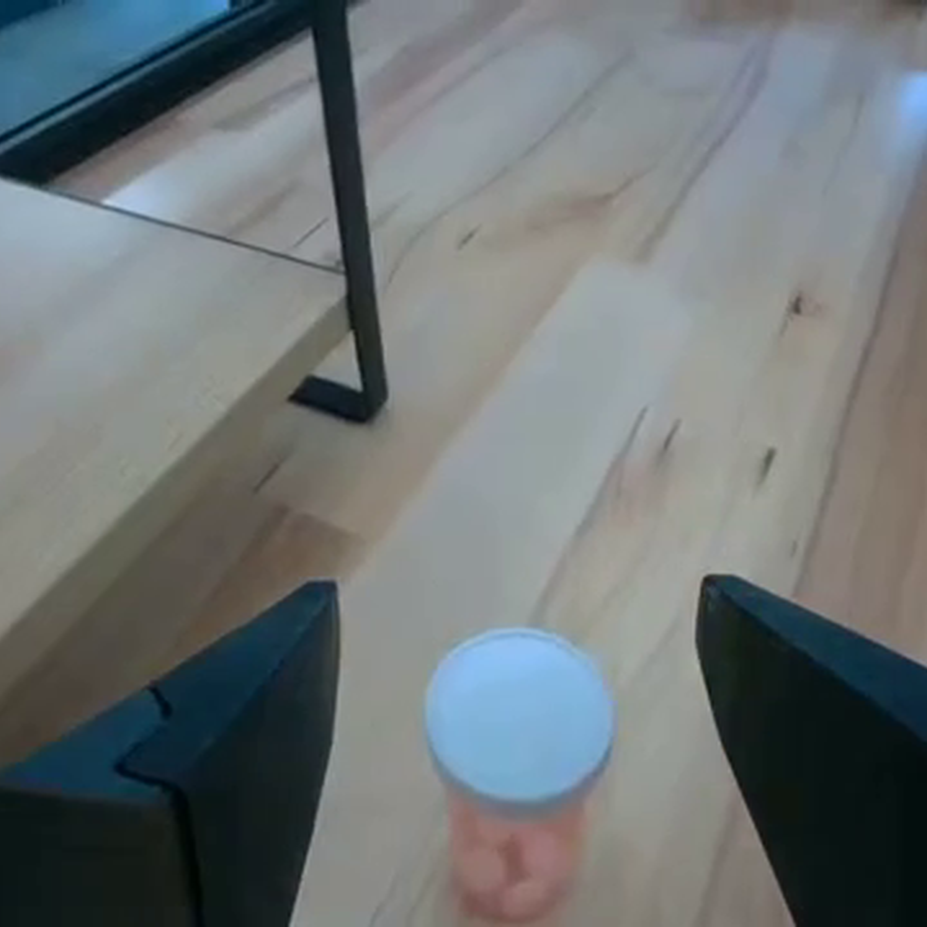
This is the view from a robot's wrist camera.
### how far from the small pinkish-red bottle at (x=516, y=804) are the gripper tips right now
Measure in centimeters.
2.5

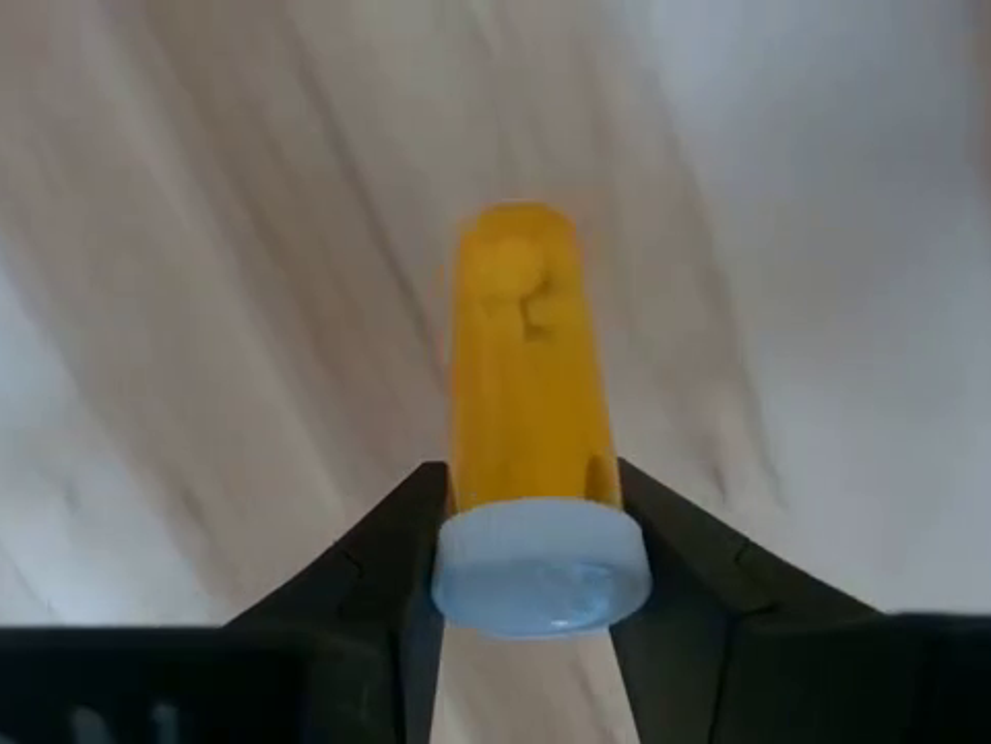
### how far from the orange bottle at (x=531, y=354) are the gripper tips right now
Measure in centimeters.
2.8

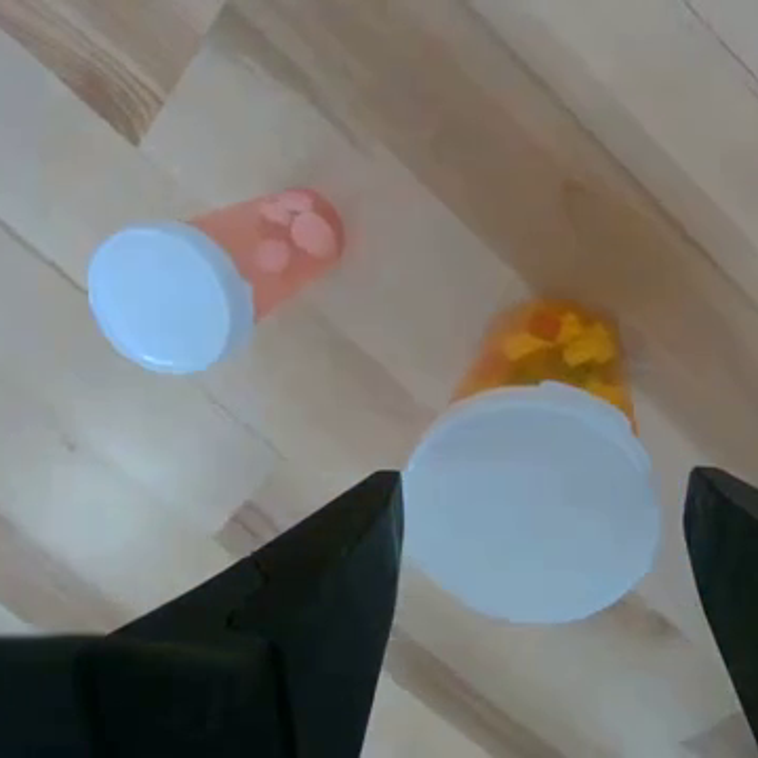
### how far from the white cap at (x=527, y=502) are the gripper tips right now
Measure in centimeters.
0.6

